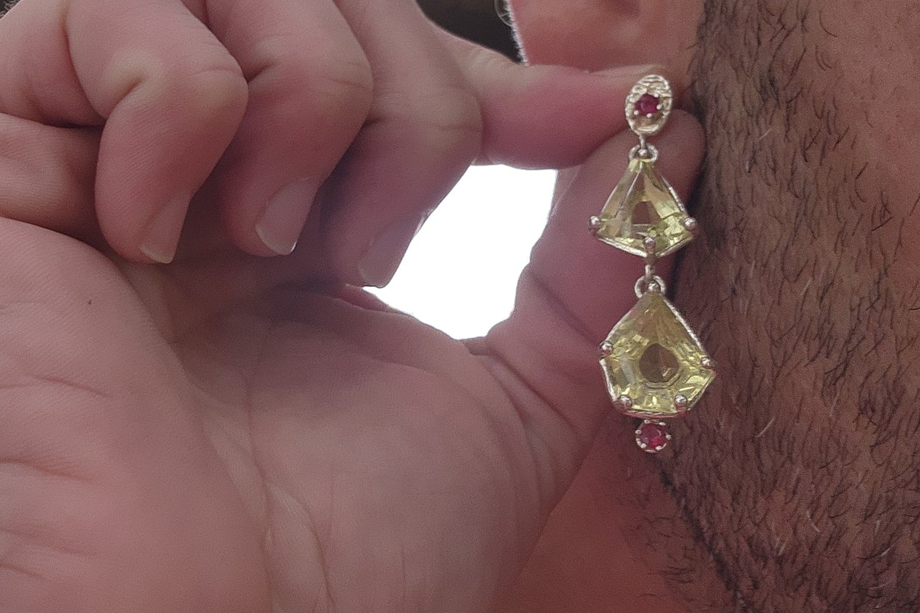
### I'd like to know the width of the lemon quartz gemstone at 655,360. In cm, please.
approx. 1.5 centimetres

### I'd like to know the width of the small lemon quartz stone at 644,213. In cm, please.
approx. 1.4 centimetres

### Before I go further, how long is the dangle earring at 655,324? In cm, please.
approx. 5.4 centimetres

